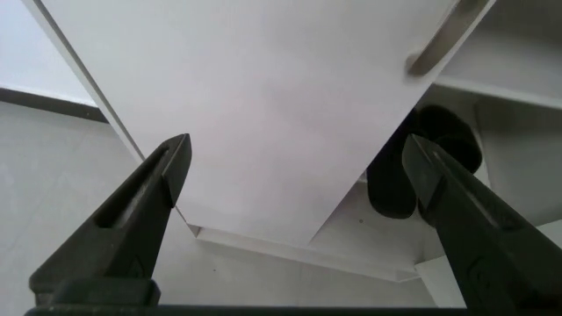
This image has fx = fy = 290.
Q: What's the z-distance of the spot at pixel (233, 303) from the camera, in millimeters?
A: 648 mm, roughly.
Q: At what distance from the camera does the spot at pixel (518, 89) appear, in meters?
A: Maybe 0.256 m.
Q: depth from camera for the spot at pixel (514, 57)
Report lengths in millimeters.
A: Maybe 277 mm.
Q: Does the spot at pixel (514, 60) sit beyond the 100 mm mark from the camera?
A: yes
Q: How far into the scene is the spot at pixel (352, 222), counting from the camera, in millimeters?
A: It's roughly 602 mm from the lens.
